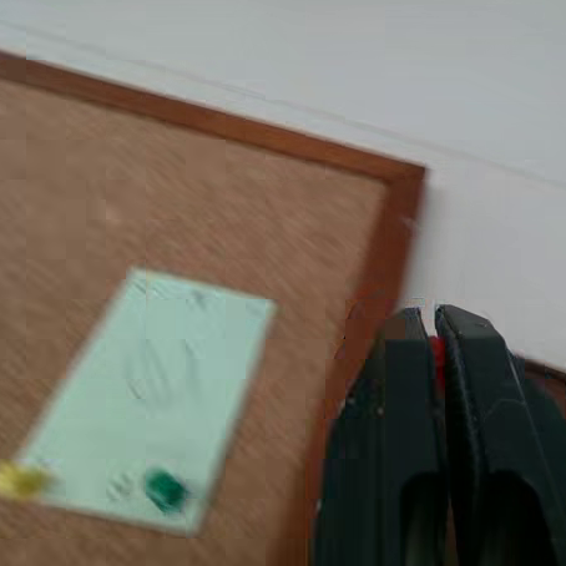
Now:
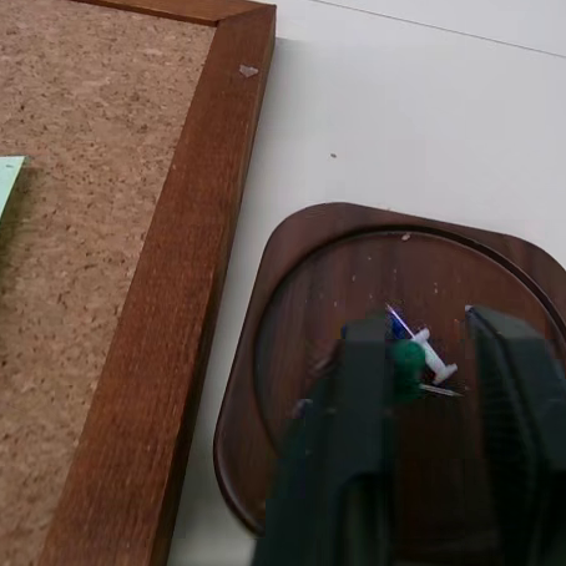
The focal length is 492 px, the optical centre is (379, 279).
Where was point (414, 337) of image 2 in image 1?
hidden
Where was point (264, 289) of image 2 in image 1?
hidden
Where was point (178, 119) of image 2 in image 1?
[357, 259]
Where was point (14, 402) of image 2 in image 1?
[247, 465]
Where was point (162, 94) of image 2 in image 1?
[346, 237]
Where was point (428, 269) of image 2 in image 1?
hidden
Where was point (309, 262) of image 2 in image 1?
hidden
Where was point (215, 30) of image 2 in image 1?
[385, 185]
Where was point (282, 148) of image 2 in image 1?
[426, 283]
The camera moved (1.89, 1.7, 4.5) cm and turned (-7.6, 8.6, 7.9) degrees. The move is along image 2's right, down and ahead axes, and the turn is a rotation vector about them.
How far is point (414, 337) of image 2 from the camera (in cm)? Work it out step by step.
In image 1: hidden, so can't triangulate
Depth by eye ≈ 12.1 cm
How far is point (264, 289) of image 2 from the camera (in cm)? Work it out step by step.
In image 1: hidden, so can't triangulate
Depth by eye ≈ 11.9 cm
